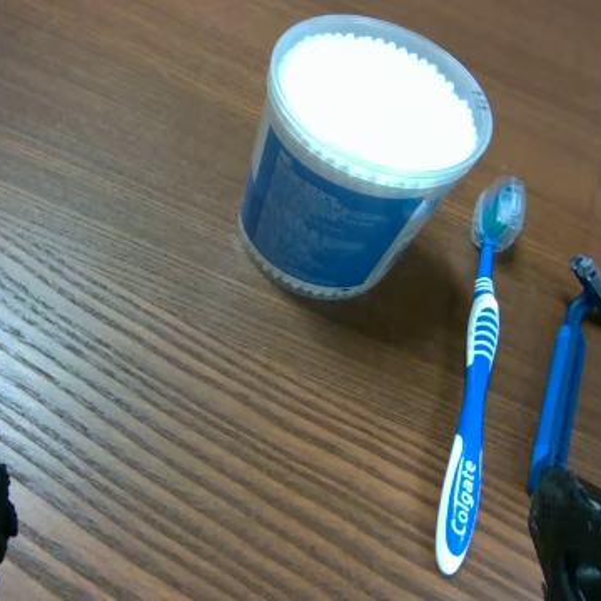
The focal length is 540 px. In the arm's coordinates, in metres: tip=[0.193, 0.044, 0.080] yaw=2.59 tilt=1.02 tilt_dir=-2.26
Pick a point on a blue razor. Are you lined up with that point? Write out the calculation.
Blue razor: pixel (598, 299)
Going straight down, the gripper lands at: (206, 556)
Gap right in the picture ≈ 0.177 m
Gap up in the picture ≈ 0.115 m
Picture right, in the arm's axes = (cos(yaw), sin(yaw)) = (cos(2.59), sin(2.59)) = (-0.852, 0.524)
Picture up, in the arm's axes = (-sin(yaw), cos(yaw)) = (-0.524, -0.852)
Move = gap right × picture right + gap up × picture up = 0.177 × (-0.852, 0.524) + 0.115 × (-0.524, -0.852) = (-0.211, -0.005) m
New position = tip + move = (0.193, 0.044) + (-0.211, -0.005) = (-0.018, 0.039) m
Length of the move = √((-0.211)² + (-0.005)²) = 0.211 m
Lined up (within 0.02 m)? 0.211 ≥ 0.02, so no
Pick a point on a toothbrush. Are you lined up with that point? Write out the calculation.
Toothbrush: pixel (501, 201)
Going straight down, the gripper lands at: (206, 556)
Gap right in the picture ≈ 0.130 m
Gap up in the picture ≈ 0.160 m
Picture right, in the arm's axes = (cos(yaw), sin(yaw)) = (cos(2.59), sin(2.59)) = (-0.852, 0.524)
Picture up, in the arm's axes = (-sin(yaw), cos(yaw)) = (-0.524, -0.852)
Move = gap right × picture right + gap up × picture up = 0.130 × (-0.852, 0.524) + 0.160 × (-0.524, -0.852) = (-0.195, -0.068) m
New position = tip + move = (0.193, 0.044) + (-0.195, -0.068) = (-0.002, -0.024) m
Length of the move = √((-0.195)² + (-0.068)²) = 0.207 m
Lined up (within 0.02 m)? 0.207 ≥ 0.02, so no
